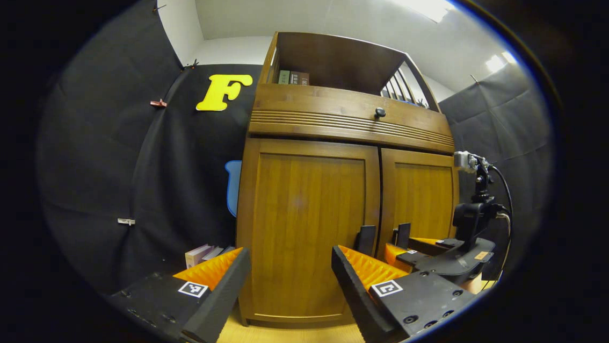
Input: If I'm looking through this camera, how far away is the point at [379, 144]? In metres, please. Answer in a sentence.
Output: The estimated depth of the point at [379, 144] from the camera is 0.362 m.
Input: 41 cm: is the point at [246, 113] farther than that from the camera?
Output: Yes
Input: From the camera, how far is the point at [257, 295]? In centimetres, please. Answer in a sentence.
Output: Looking through the camera, the point at [257, 295] is about 26.9 cm away.
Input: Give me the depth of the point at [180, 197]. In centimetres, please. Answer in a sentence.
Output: The estimated depth of the point at [180, 197] from the camera is 65.8 cm.
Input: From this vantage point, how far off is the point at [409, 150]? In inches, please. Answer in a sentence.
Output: The point at [409, 150] has a depth from the camera of 14.4 in.
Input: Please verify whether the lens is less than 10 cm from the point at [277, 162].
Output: No
